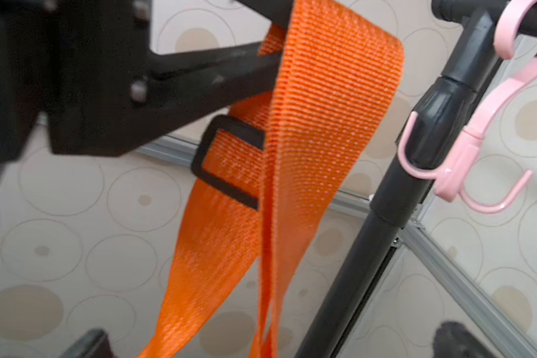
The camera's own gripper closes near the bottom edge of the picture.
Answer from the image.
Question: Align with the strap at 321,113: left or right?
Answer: right

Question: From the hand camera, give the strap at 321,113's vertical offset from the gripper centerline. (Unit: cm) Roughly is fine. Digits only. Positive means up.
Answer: 4

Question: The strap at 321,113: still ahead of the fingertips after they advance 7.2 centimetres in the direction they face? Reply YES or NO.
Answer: NO.

